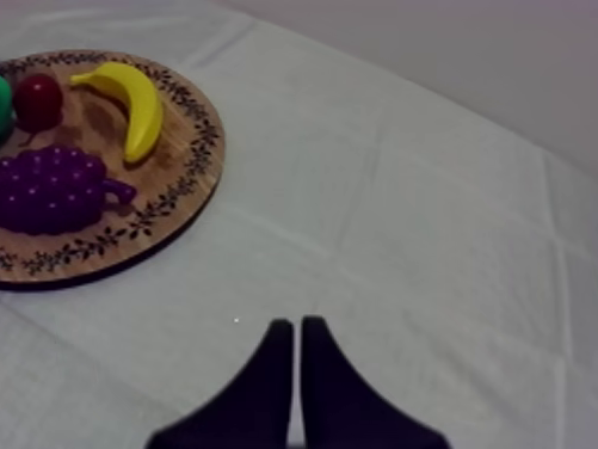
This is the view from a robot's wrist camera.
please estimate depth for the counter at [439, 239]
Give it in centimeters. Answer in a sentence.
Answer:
The counter at [439, 239] has a depth from the camera of 39.6 centimeters.
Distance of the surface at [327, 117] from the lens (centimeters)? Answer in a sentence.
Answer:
In camera coordinates, the surface at [327, 117] has a depth of 48.3 centimeters.
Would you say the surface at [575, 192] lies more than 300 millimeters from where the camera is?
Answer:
yes
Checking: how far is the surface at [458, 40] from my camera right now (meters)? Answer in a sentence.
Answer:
The surface at [458, 40] sits 0.549 meters from the camera.
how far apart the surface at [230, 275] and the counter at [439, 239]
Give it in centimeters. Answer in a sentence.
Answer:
The distance separating the surface at [230, 275] and the counter at [439, 239] is roughly 19.0 centimeters.
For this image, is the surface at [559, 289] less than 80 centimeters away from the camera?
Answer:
yes
